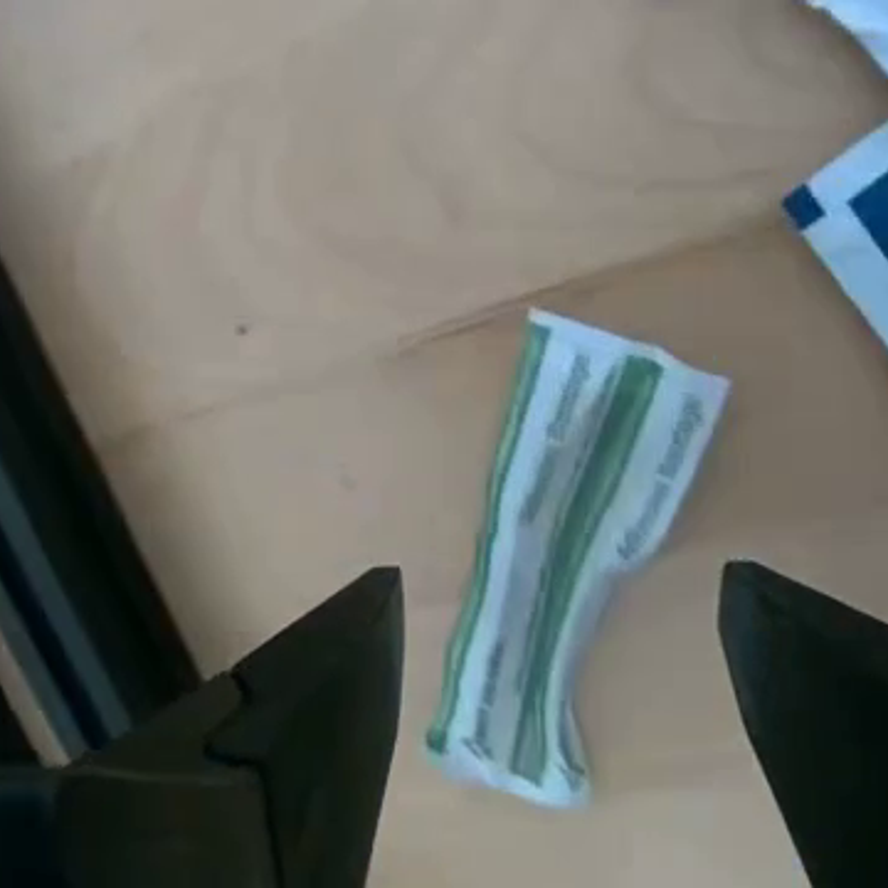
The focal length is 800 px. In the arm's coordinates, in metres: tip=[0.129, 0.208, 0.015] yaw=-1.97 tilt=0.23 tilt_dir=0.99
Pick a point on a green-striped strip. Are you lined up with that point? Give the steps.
Green-striped strip: pixel (566, 556)
Where the gripper would land: (577, 525)
Error right in the image: about -0.002 m
Error up in the image: about -0.005 m
Image right, in the arm's axes = (cos(yaw), sin(yaw)) = (cos(-1.97), sin(-1.97)) = (-0.389, -0.921)
Image up, in the arm's axes = (-sin(yaw), cos(yaw)) = (0.921, -0.389)
Move = error right * image right + error up * image up = -0.002 * (-0.389, -0.921) + (-0.005) * (0.921, -0.389) = (-0.004, 0.004) m
Goal = tip + move = (0.129, 0.208) + (-0.004, 0.004) = (0.125, 0.212) m
Length of the move = sqrt((-0.004)^2 + 0.004^2) = 0.006 m
Lined up (within 0.02 m)? 0.006 < 0.02, so yes
